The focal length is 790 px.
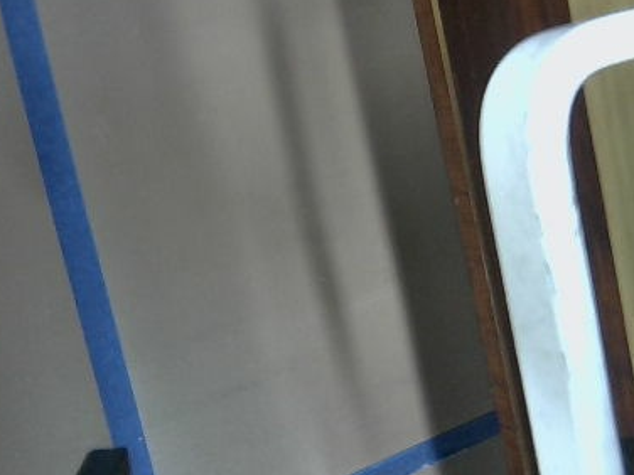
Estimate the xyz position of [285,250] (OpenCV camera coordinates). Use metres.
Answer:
(-0.011, 0.004, 0.284)

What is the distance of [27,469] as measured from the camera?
10.10 inches

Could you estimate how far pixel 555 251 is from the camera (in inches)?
5.62

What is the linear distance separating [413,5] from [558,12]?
79 mm

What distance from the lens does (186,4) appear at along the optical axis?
10.16 inches

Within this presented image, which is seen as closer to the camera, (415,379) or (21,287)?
(21,287)

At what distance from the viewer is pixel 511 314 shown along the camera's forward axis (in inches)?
6.04

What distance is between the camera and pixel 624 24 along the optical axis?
158mm

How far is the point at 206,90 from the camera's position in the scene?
264 mm

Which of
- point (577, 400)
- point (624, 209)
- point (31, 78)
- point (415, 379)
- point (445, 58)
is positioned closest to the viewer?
point (577, 400)

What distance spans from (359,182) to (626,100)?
0.414ft

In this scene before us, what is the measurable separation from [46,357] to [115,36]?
0.105 meters

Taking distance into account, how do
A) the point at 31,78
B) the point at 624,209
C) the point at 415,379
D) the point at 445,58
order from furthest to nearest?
the point at 415,379 > the point at 445,58 > the point at 31,78 > the point at 624,209

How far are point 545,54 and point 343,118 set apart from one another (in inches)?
5.74

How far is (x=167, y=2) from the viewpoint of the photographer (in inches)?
10.06

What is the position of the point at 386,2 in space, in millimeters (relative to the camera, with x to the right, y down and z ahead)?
(26, -88, 289)

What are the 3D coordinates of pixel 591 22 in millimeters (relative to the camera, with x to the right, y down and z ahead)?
(55, -43, 155)

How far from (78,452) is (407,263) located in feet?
0.443

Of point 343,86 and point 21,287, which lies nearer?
point 21,287

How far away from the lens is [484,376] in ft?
1.080

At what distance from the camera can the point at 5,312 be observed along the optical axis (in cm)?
24.7

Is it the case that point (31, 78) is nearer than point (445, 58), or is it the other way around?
point (31, 78)

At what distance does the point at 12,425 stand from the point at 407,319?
5.73 inches
